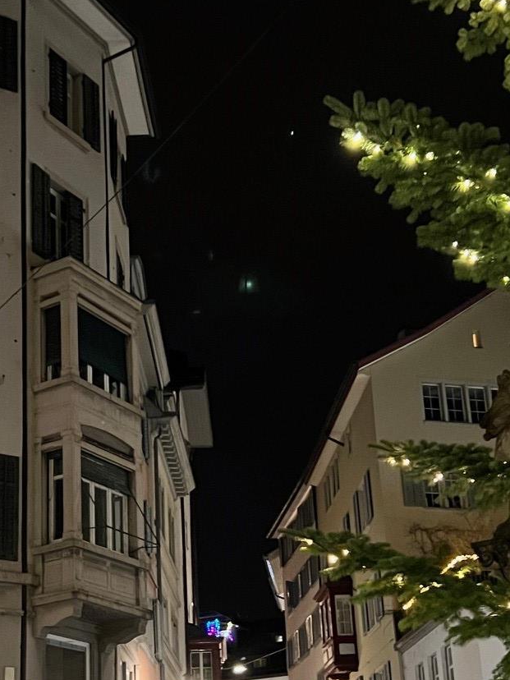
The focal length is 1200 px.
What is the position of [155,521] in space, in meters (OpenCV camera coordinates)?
(-2.79, 5.08, 33.35)

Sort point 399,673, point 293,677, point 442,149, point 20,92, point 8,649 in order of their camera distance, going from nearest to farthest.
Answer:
point 442,149, point 8,649, point 20,92, point 399,673, point 293,677

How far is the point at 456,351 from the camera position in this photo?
40.9 m

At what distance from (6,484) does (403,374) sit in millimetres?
19538

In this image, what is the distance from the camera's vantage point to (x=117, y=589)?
2404 cm

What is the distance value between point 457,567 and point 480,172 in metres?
1.81

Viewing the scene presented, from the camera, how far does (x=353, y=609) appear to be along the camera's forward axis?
46640 millimetres

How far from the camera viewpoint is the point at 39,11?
2959cm

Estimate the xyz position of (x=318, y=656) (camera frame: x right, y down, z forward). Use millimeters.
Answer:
(3005, 14963, 55718)

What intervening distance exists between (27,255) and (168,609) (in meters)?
16.5

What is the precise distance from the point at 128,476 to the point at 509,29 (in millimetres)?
20684

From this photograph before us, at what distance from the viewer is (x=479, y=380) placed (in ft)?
133

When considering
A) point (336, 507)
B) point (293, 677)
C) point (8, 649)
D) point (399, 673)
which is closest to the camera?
point (8, 649)

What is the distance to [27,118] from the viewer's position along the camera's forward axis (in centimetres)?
2804

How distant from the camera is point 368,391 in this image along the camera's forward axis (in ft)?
138

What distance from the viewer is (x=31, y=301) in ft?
85.8

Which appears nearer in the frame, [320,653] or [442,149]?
[442,149]

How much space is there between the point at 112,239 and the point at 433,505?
48.4 ft

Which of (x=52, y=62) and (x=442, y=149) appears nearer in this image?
(x=442, y=149)

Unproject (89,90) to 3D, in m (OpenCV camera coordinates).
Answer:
(-4.14, -6.14, 30.82)

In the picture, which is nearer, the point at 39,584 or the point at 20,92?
the point at 39,584

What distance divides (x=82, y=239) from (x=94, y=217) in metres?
0.91

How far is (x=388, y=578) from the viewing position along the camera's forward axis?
5000mm
